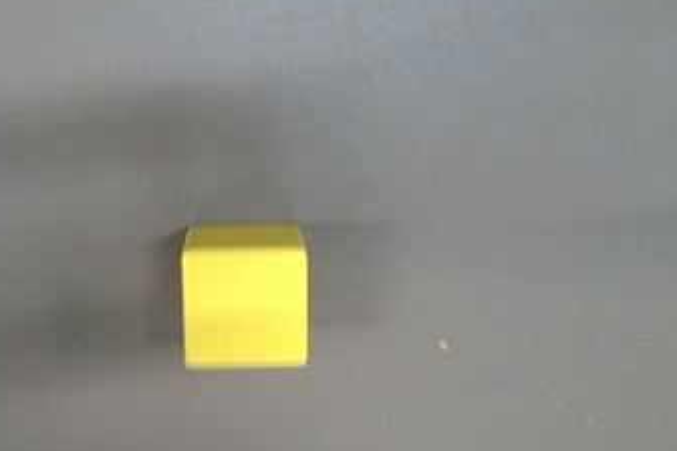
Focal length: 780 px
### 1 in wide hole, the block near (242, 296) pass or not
No.

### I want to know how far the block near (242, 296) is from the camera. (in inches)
Approximately 12.2 in.

